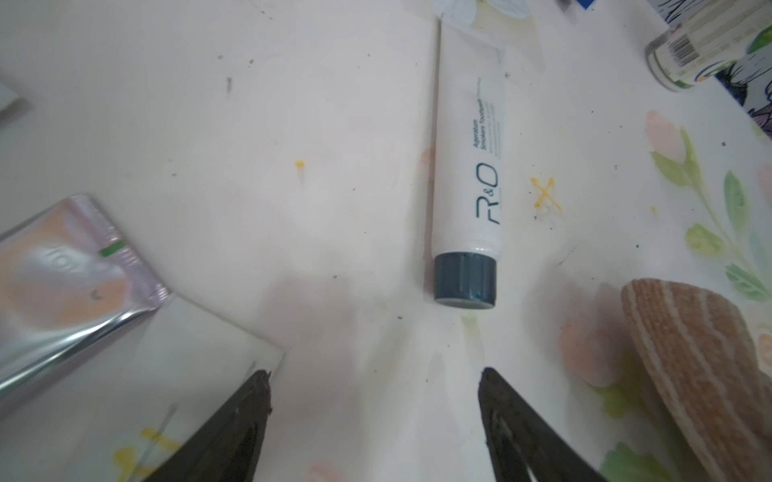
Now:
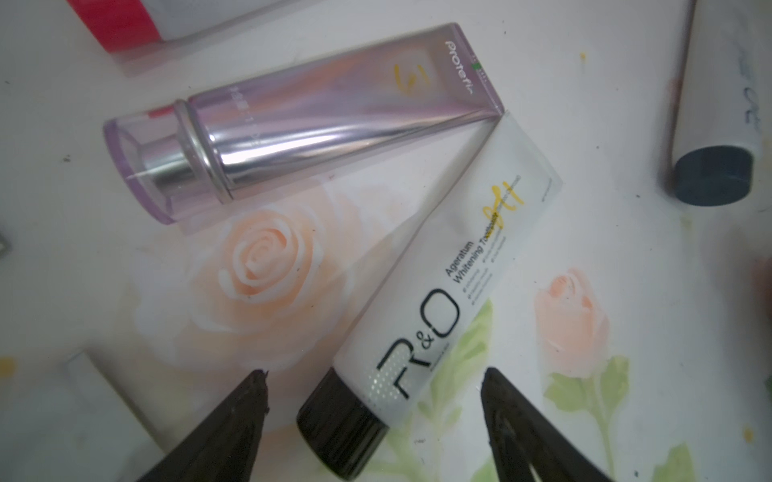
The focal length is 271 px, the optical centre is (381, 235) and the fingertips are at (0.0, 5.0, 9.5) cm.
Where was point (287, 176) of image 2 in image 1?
out of view
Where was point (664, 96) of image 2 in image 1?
[419, 171]
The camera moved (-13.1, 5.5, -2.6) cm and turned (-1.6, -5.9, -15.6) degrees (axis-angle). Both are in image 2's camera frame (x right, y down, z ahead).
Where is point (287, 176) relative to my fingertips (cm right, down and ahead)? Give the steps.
In image 1: out of view, so can't triangulate
Estimated depth ≈ 11.3 cm
Right of the camera ≈ -3.9 cm
Down from the camera ≈ -2.3 cm
From the fingertips = (right, down, depth) - fingertips = (-3.9, -2.3, 11.3) - (0.0, 5.0, 9.5) = (-3.9, -7.3, 1.8) cm
Between the fingers? no
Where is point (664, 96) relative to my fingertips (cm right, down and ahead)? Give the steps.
In image 1: (419, 171)
Lens distortion: small
Without the rotation = (419, 171) rotated by (1.6, 5.9, 15.6) degrees = (465, 178)
Disparity in x = 465 - 664 = -199 px
Pixels from centre = 465 - 381 = 84 px
Depth = (focal length · move right - pixels from centre · move ahead) / disparity = (271 · (-13.1) - 84 · (-2.6)) / (-199) = (-3550.1 - (-218.4)) / (-199) = -3331.7 / (-199) = 16.7 cm
Right of the camera ≈ 17.6 cm
Down from the camera ≈ -8.1 cm
From the fingertips = (right, down, depth) - fingertips = (17.6, -8.1, 16.7) - (0.0, 5.0, 9.5) = (17.6, -13.1, 7.2) cm
Between the fingers? no
